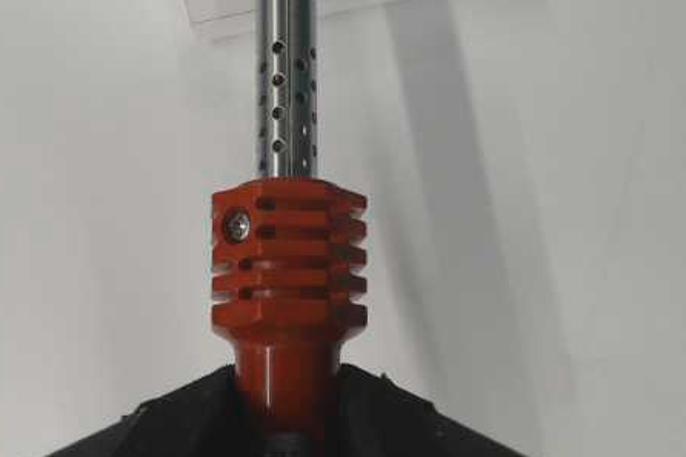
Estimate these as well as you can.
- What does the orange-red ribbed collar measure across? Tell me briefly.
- 0.023m wide.
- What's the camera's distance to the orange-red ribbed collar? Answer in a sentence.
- That's 0.144m.
